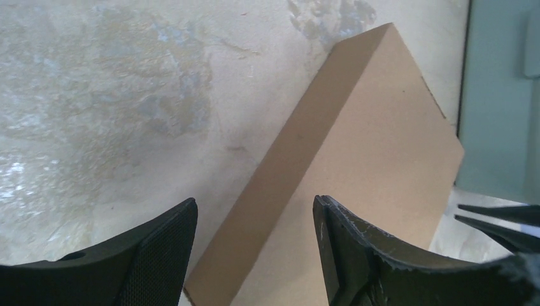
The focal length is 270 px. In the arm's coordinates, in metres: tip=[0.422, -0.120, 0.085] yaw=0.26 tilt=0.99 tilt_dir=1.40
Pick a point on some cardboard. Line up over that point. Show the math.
Cardboard: at (366, 149)
Going straight down, the gripper lands at: (212, 188)
Gap right in the picture ≈ 0.101 m
Gap up in the picture ≈ 0.031 m
Picture right, in the arm's axes = (cos(yaw), sin(yaw)) = (cos(0.26), sin(0.26)) = (0.966, 0.257)
Picture up, in the arm's axes = (-sin(yaw), cos(yaw)) = (-0.257, 0.966)
Move = gap right · picture right + gap up · picture up = 0.101 · (0.966, 0.257) + 0.031 · (-0.257, 0.966) = (0.090, 0.056) m
Goal = tip + move = (0.422, -0.120) + (0.090, 0.056) = (0.512, -0.064) m
Distance to move = √(0.090² + 0.056²) = 0.106 m
Lined up to begin with (within 0.02 m)? 0.106 ≥ 0.02, so no
